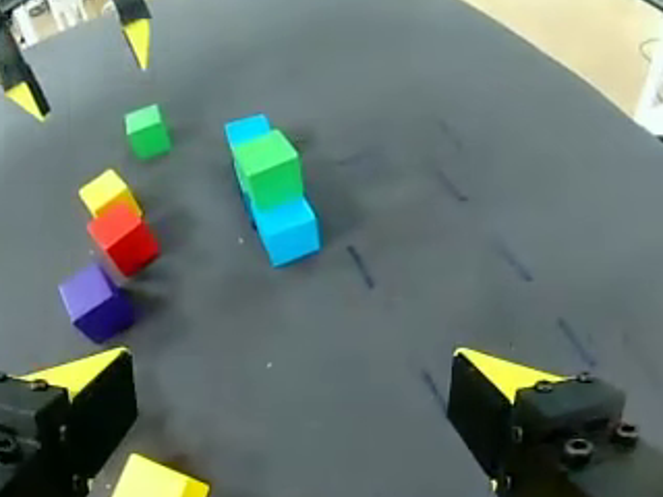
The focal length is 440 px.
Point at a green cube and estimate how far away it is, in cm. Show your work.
Position in the image: (268, 166)
Endpoints: (259, 137), (281, 204)
Apparent size = sqrt((281 - 259)^2 + (204 - 137)^2) = 71 px
True size ≈ 4.0 cm
Distance = focal length * true size / apparent size = 440 * 4.0 / 71 = 24.8 cm
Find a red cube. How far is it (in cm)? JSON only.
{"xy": [117, 228], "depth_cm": 25.3}
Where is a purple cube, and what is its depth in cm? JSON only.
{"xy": [98, 309], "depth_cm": 21.7}
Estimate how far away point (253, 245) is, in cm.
27.1
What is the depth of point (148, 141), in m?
0.34
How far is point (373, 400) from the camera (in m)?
0.20
